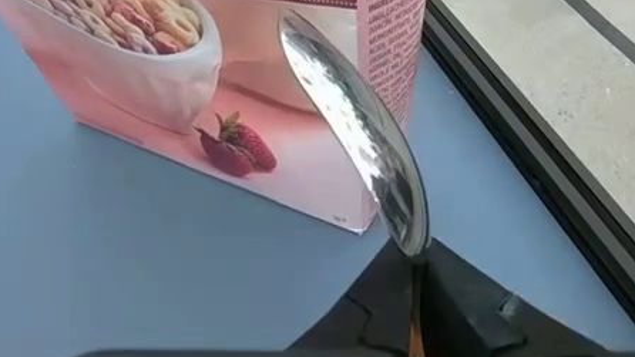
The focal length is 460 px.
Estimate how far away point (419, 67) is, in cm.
29.0
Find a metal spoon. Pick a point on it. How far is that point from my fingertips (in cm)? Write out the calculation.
Where the fingertips would meet: at (407, 254), depth ≈ 10.9 cm
Metal spoon: at (356, 124), depth ≈ 9.4 cm
Ahead = object depth - fingertip depth = 9.4 - 10.9 = -1.5 cm
Right of the fingertips ≈ -1.2 cm
Down from the fingertips ≈ -2.9 cm
Distance = √(ahead² + right² + down²) = √((-1.5)² + (-1.2)² + (-2.9)²) = 3.5 cm
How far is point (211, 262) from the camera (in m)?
0.222
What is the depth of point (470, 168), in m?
0.247
